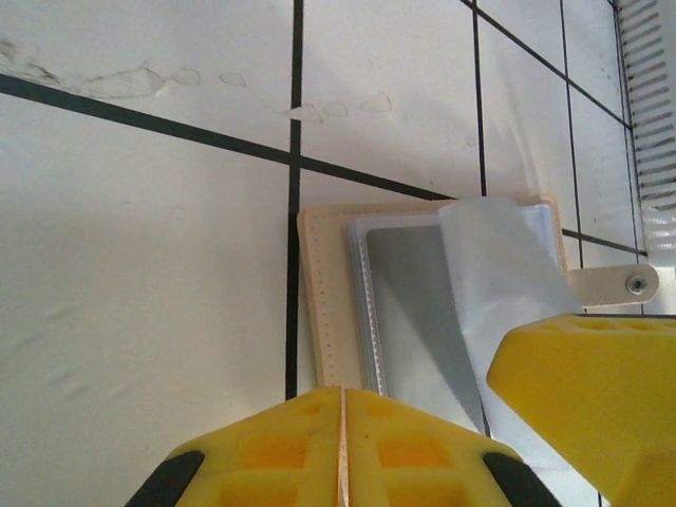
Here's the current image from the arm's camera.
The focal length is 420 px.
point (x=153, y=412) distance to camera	9.3 cm
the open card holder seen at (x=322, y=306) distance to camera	12.5 cm
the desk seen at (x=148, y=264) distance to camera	9.6 cm
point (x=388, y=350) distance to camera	13.6 cm
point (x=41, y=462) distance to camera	8.0 cm
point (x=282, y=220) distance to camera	12.0 cm
